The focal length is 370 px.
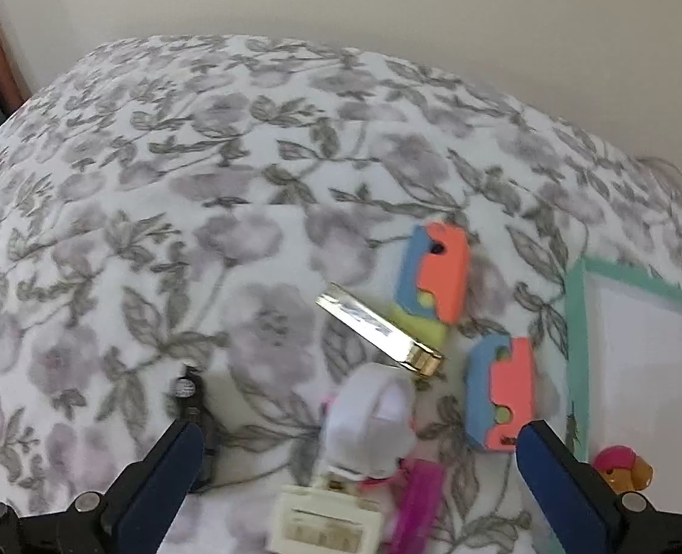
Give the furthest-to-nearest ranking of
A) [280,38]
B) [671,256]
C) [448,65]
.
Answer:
1. [280,38]
2. [448,65]
3. [671,256]

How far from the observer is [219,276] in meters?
0.25

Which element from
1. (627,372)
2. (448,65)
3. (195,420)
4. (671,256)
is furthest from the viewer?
(448,65)

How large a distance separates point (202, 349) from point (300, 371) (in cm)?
6.6

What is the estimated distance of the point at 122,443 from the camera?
187 millimetres

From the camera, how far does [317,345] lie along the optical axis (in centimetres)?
22.4

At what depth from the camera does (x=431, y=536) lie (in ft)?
0.54

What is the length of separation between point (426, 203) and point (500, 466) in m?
0.20

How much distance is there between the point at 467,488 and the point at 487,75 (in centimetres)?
45.5

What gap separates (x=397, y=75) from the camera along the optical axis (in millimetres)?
390

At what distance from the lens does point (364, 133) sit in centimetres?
32.7

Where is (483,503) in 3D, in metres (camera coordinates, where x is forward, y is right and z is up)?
(0.173, 0.082, -0.129)

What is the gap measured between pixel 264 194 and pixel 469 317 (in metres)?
0.18

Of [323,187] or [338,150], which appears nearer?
[323,187]

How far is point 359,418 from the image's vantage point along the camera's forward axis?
147 millimetres

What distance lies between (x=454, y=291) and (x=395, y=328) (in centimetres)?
5.0

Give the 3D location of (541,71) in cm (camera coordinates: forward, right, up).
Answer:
(35.9, 24.1, 26.3)

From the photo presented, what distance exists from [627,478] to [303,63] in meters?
0.51

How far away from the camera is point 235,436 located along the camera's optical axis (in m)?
0.19

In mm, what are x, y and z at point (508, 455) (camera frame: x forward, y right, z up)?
(187, 101, -105)

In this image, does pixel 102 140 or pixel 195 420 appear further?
pixel 102 140

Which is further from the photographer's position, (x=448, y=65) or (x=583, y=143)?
(x=448, y=65)

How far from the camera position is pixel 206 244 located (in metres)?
0.26
